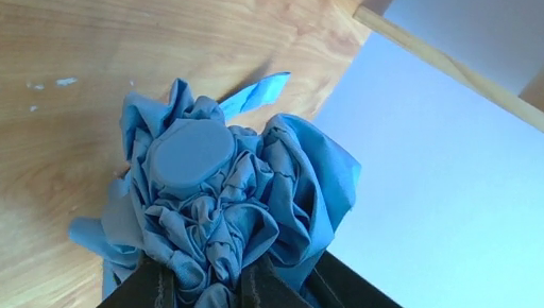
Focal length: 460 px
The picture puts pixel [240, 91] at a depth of 28.1 cm.
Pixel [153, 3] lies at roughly 15.7 cm from the camera.
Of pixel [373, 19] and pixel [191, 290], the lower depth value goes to pixel [191, 290].
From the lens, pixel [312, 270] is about 12.8 cm away.
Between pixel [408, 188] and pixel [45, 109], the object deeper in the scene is pixel [408, 188].
